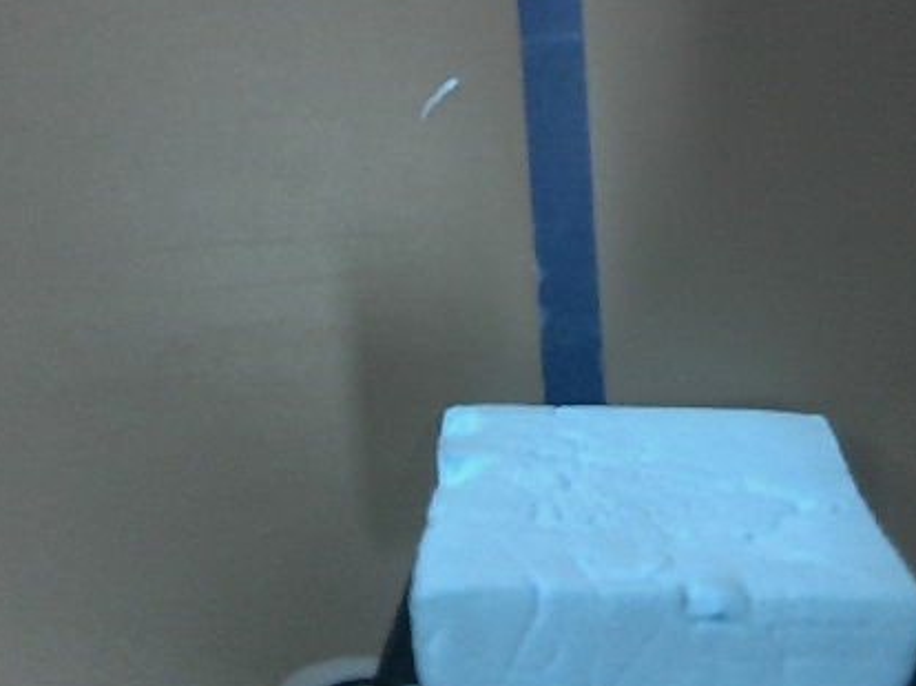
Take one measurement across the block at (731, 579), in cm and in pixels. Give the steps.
True span ≈ 5.6 cm
Endpoints: (414, 579), (912, 579)
Span in pixels = 912 − 414 = 498 px
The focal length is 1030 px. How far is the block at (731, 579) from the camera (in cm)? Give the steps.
Depth = focal length × true span ÷ span in pixels = 1030 × 5.6 ÷ 498 = 11.6 cm
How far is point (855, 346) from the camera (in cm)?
17.4
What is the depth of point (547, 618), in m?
0.113
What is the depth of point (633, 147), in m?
0.167
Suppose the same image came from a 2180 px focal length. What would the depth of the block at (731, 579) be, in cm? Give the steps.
Depth = focal length × true span ÷ span in pixels = 2180 × 5.6 ÷ 498 = 24.5 cm
